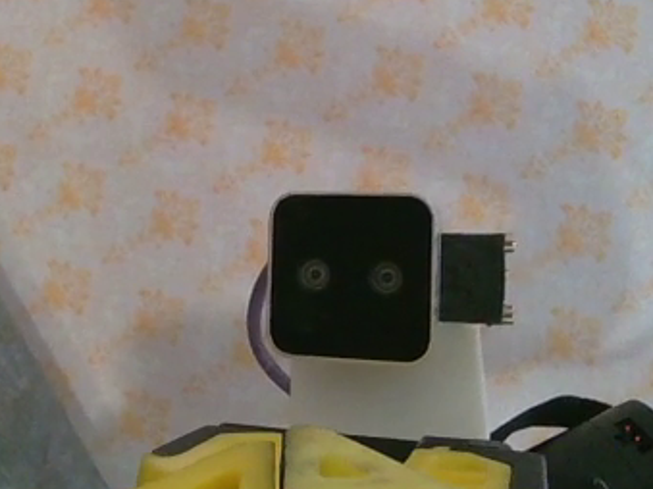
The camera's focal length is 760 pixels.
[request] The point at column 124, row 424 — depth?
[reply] Approximately 71.2 cm.
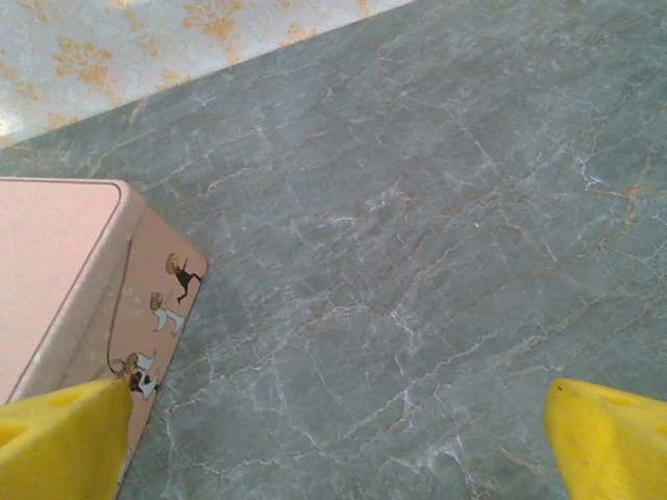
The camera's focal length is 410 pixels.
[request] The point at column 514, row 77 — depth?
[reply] Approximately 30.2 cm.
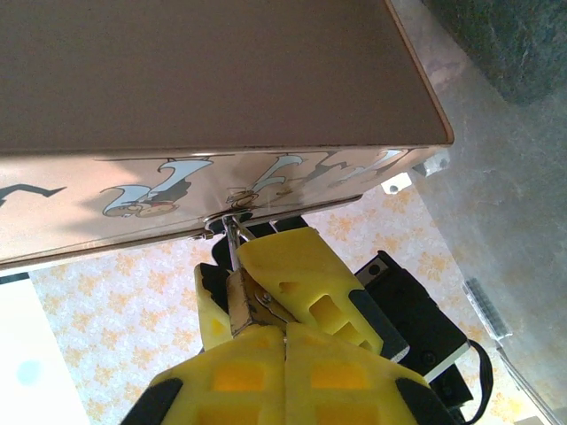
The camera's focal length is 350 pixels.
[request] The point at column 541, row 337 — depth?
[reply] Approximately 29.6 cm.
